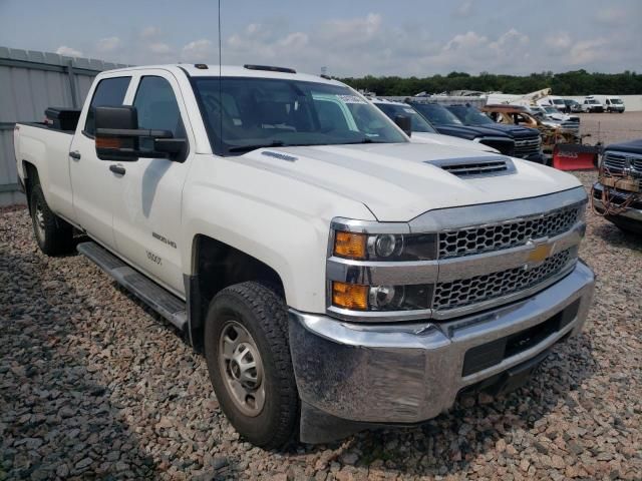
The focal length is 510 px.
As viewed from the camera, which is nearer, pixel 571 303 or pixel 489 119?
pixel 571 303

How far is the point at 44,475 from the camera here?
7.88ft

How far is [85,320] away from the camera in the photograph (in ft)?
13.3

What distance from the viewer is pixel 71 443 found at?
2.62 m

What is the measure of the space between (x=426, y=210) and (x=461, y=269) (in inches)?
11.1

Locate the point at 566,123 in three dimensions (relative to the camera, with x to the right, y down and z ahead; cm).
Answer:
(1105, -527, 2277)

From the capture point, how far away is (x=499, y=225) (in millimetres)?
2164

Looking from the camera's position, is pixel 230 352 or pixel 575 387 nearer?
pixel 230 352

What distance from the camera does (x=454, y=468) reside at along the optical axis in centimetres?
251

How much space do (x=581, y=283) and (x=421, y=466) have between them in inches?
51.5

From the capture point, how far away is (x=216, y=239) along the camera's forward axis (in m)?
2.66

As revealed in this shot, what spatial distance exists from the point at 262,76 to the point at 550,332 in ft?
8.03

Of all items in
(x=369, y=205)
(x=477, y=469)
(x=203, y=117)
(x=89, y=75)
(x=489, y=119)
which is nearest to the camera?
(x=369, y=205)

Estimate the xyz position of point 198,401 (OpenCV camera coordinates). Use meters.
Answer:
(-0.73, 0.96, 3.00)

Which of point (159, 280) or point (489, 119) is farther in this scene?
point (489, 119)

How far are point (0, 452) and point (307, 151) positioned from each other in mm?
2222

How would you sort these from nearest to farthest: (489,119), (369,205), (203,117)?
(369,205), (203,117), (489,119)

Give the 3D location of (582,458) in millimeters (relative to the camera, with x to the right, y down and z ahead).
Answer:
(1342, 1120, 2594)

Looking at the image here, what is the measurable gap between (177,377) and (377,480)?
1.49 meters

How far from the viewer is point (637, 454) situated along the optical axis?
2.63 m

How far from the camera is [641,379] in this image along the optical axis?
336 cm

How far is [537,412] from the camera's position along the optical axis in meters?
2.96

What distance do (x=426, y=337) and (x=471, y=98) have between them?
3128 centimetres
